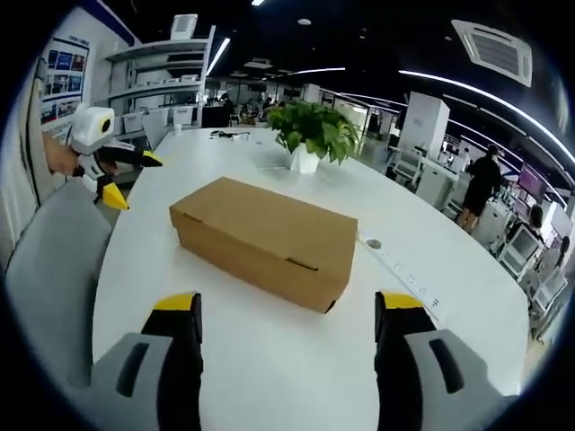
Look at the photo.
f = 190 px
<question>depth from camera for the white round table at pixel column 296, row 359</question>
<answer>7.4 in</answer>
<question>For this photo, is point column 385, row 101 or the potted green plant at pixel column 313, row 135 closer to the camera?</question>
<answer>The potted green plant at pixel column 313, row 135</answer>
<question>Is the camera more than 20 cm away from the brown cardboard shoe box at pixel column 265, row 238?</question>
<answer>Yes</answer>
